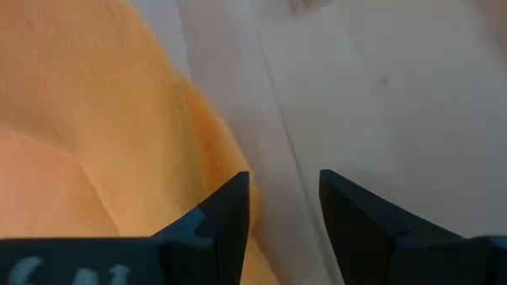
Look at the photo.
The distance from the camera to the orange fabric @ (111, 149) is 5.9 inches.
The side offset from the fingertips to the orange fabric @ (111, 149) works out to 3.6 inches to the left.
